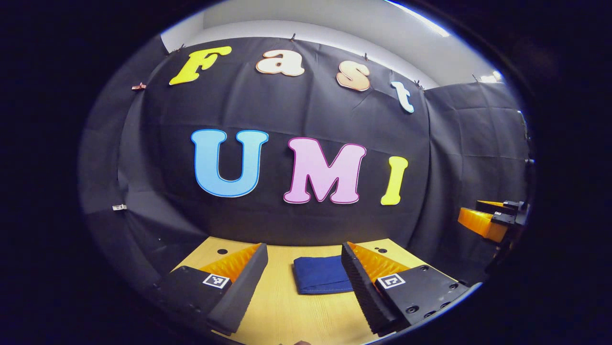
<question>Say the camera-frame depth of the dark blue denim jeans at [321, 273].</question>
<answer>0.474 metres</answer>
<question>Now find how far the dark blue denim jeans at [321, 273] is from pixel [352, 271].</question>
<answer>0.515 metres</answer>
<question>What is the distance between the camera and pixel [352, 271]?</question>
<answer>0.093 metres</answer>
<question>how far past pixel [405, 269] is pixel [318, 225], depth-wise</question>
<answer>0.611 metres</answer>
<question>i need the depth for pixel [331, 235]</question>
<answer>0.706 metres</answer>
